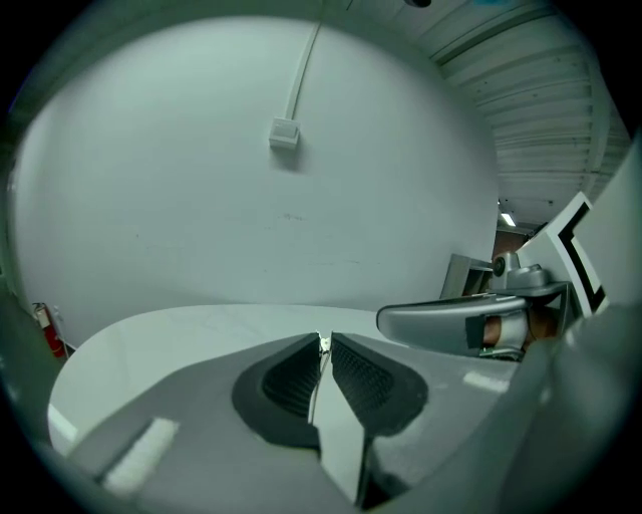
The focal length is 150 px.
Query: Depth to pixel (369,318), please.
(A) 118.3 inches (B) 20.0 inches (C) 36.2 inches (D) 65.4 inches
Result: (B)
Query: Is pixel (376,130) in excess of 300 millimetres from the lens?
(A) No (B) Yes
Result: (B)
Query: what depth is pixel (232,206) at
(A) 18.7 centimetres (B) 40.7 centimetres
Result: (B)
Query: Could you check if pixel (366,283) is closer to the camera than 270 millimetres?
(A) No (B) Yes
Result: (A)
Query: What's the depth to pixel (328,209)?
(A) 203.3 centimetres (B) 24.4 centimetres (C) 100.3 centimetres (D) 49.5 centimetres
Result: (D)
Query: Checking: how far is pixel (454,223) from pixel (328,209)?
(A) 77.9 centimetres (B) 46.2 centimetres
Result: (A)
